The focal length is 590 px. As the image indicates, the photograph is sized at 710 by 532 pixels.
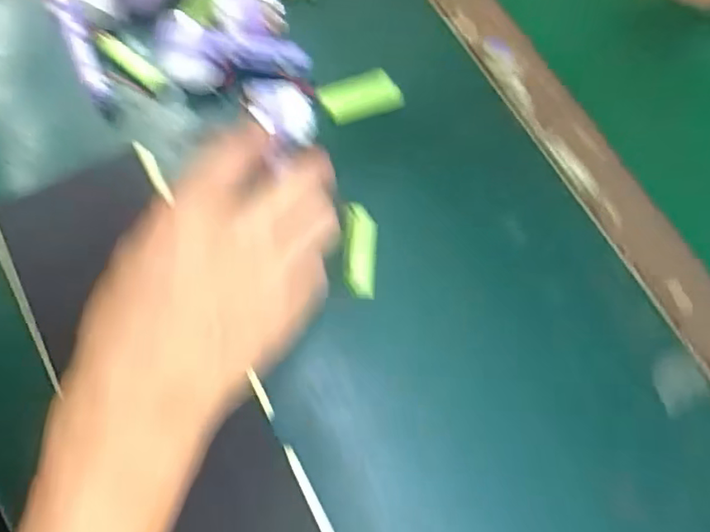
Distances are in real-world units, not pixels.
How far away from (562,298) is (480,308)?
2.05 inches

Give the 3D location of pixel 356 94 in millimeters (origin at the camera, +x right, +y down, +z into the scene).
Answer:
(1, -115, 397)

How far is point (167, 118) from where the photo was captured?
0.401m

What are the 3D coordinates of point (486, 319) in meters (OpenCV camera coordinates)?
(0.088, 0.036, 0.402)

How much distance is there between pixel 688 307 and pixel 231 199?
0.296 meters

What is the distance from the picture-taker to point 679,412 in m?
0.369

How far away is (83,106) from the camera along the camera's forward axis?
1.267 ft

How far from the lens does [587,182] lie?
1.330ft

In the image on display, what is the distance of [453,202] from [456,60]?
10.1 cm

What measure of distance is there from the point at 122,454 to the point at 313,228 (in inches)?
5.04

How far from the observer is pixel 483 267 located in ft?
1.322

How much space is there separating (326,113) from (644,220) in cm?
22.1

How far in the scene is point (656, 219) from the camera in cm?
39.9

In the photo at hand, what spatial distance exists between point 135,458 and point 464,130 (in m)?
0.294

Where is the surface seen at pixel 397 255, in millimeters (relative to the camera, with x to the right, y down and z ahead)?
(29, -7, 409)

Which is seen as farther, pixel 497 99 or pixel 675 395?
pixel 497 99

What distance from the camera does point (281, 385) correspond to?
1.326 feet

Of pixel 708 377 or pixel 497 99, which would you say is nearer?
pixel 708 377

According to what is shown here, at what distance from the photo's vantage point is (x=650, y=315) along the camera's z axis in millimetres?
383

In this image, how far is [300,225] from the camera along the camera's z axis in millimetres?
272
